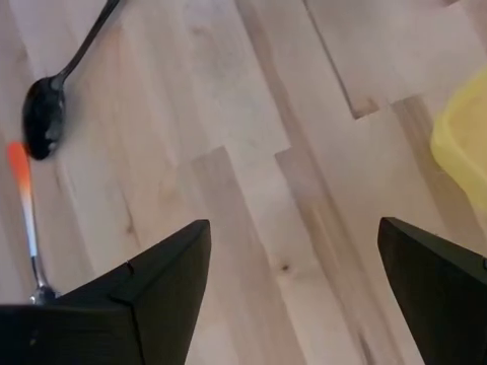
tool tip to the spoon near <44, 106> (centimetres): 25
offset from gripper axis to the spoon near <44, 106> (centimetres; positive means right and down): (-19, -2)
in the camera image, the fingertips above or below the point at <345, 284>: above
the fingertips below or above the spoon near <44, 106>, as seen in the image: below
